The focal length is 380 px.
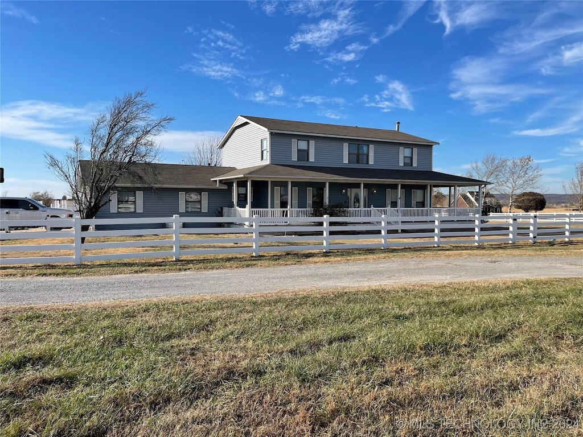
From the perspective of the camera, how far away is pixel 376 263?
34.7ft

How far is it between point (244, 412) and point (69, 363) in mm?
1897

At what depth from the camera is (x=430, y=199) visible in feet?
88.6

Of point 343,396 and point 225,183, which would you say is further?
point 225,183

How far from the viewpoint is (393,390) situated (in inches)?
130

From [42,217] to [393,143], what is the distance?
23.6 metres

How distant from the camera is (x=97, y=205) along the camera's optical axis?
17.1 metres

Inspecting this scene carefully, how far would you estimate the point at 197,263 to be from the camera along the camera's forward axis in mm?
10367

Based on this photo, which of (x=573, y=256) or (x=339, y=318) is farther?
(x=573, y=256)

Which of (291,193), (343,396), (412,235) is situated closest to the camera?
(343,396)

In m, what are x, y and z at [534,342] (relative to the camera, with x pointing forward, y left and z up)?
(4.36, -2.75, -1.41)

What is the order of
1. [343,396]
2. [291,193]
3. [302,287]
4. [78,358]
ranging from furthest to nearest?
[291,193] → [302,287] → [78,358] → [343,396]

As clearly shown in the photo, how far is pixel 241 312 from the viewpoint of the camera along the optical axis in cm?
528

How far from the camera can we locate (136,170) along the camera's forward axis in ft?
76.9

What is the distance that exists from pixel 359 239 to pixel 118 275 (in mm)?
11211

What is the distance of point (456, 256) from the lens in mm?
12336

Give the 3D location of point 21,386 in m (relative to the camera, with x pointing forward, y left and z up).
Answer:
(3.29, 2.31, -1.44)

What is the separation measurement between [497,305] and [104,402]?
17.2ft

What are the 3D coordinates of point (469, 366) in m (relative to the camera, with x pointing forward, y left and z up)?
(3.79, -1.76, -1.46)

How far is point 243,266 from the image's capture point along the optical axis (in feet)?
33.0

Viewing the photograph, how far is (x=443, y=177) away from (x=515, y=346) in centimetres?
2409

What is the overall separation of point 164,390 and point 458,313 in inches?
157

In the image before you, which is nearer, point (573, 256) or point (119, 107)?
point (573, 256)
